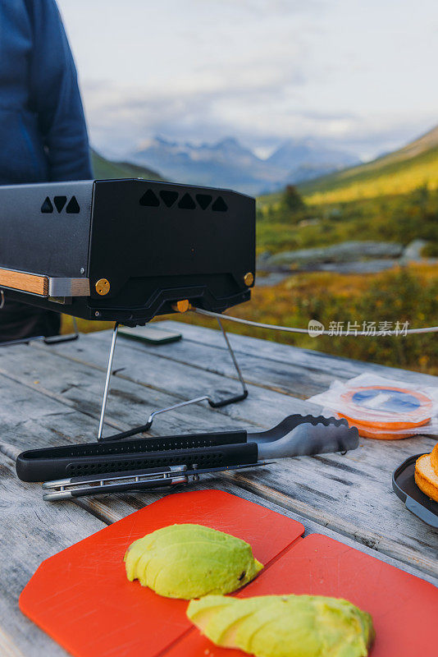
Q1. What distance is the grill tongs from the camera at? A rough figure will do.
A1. 66 centimetres

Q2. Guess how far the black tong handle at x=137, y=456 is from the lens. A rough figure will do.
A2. 65 centimetres

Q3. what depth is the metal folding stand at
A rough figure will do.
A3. 82 centimetres

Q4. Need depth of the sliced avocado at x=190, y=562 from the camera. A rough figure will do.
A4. 50 centimetres

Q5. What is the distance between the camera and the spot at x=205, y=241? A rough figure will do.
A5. 81 centimetres

